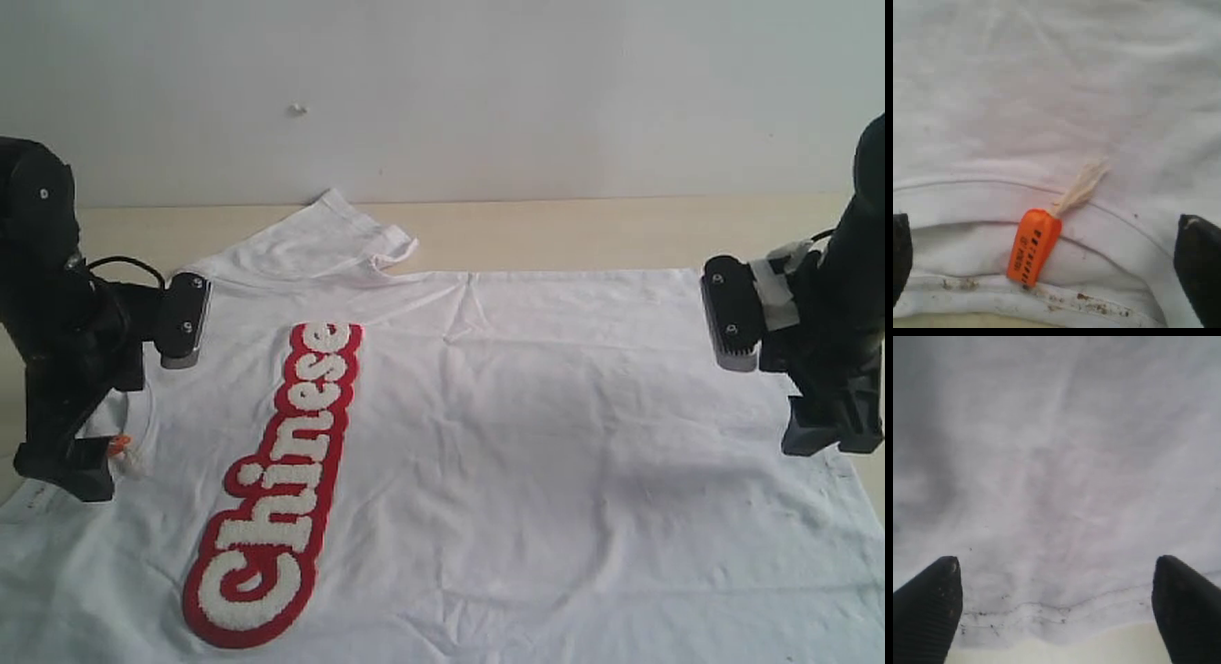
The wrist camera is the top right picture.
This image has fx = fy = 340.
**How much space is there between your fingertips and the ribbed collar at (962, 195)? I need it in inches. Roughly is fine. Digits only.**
2

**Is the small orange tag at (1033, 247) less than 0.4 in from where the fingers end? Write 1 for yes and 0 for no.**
0

